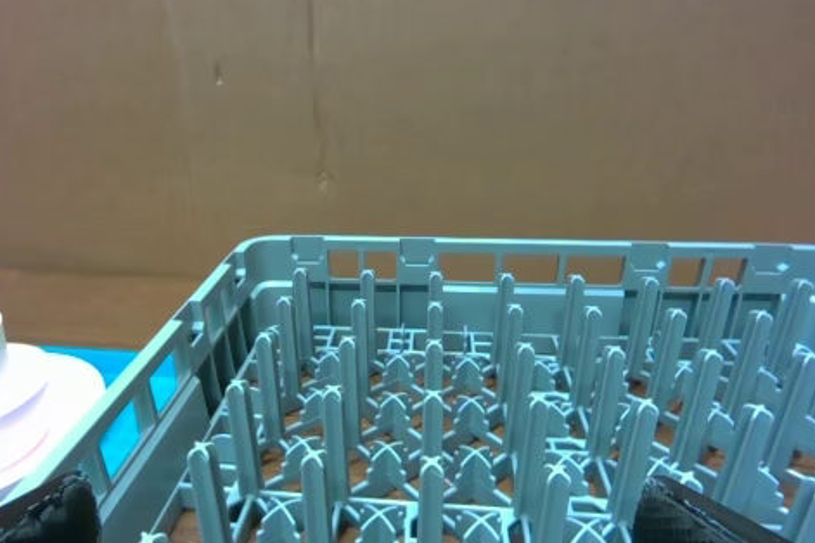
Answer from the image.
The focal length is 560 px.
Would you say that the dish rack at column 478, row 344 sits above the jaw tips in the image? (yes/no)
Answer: Yes.
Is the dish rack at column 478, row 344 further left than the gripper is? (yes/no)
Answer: no
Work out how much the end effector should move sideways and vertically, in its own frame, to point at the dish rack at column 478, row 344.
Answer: It's 0.094 metres right and 0.160 metres down.
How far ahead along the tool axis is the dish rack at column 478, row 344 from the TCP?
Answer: 0.342 metres ahead.
